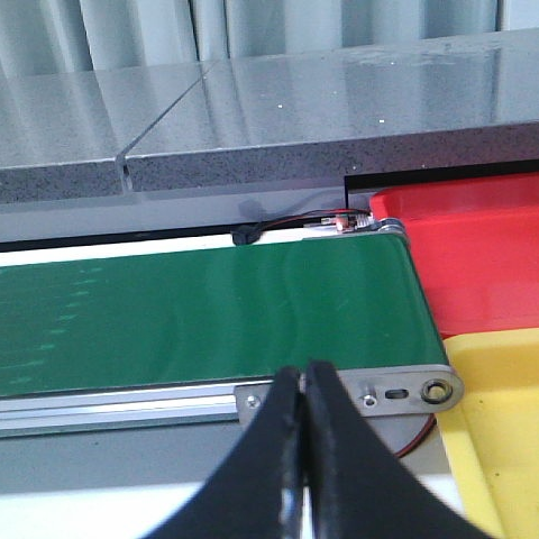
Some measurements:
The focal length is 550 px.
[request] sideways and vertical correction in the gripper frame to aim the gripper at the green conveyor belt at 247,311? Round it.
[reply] Shift 4 centimeters to the left and 8 centimeters down.
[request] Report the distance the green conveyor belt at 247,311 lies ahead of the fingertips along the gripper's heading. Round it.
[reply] 21 centimeters forward.
